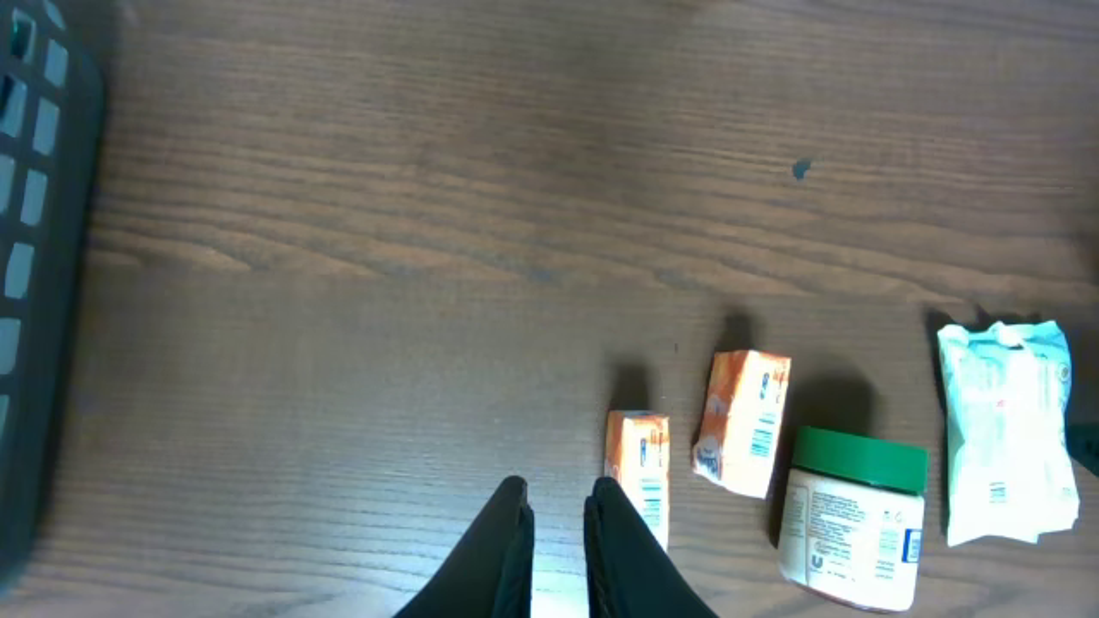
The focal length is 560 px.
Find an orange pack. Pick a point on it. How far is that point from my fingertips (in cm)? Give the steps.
Where the fingertips would meet: at (547, 507), depth ~ 9.5 cm
Orange pack: at (749, 375), depth ~ 29.3 cm
Ahead = object depth - fingertip depth = 29.3 - 9.5 = 19.8 cm
Right of the fingertips ~ 10.4 cm
Down from the fingertips ~ 0.1 cm
Distance = sqrt(ahead**2 + right**2 + down**2) = sqrt(19.8**2 + 10.4**2 + 0.1**2) = 22.4 cm
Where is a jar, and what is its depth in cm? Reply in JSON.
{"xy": [852, 514], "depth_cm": 27.9}
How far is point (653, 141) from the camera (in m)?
0.357
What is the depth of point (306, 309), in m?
0.326
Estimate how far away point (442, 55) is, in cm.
35.1
